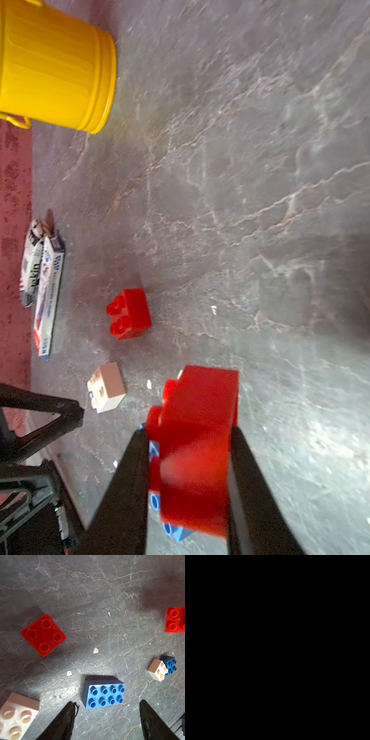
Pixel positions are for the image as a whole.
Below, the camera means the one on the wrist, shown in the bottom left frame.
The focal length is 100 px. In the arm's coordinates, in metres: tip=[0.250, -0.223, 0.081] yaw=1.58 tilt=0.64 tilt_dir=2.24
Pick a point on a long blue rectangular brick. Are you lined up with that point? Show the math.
Long blue rectangular brick: at (104, 694)
Spot straight below the gripper: (84, 680)
Offset right in the image ≈ 0.023 m
Offset up in the image ≈ -0.018 m
Image right, in the arm's axes = (cos(yaw), sin(yaw)) = (cos(1.58), sin(1.58)) = (-0.009, 1.000)
Image up, in the arm's axes = (-sin(yaw), cos(yaw)) = (-1.000, -0.009)
Move = offset right × image right + offset up × image up = 0.023 × (-0.009, 1.000) + (-0.018) × (-1.000, -0.009) = (0.018, 0.023) m
Goal = tip + move = (0.250, -0.223) + (0.018, 0.023) = (0.268, -0.200) m
Length of the move = √(0.018² + 0.023²) = 0.029 m
Lined up (within 0.02 m)? 0.029 ≥ 0.02, so no
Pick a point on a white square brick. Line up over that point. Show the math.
White square brick: at (11, 716)
Spot straight below the gripper: (84, 680)
Offset right in the image ≈ -0.077 m
Offset up in the image ≈ -0.011 m
Image right, in the arm's axes = (cos(yaw), sin(yaw)) = (cos(1.58), sin(1.58)) = (-0.009, 1.000)
Image up, in the arm's axes = (-sin(yaw), cos(yaw)) = (-1.000, -0.009)
Move = offset right × image right + offset up × image up = -0.077 × (-0.009, 1.000) + (-0.011) × (-1.000, -0.009) = (0.012, -0.077) m
Goal = tip + move = (0.250, -0.223) + (0.012, -0.077) = (0.262, -0.300) m
Length of the move = √(0.012² + (-0.077)²) = 0.078 m
Lined up already (within 0.02 m)? 0.078 ≥ 0.02, so no
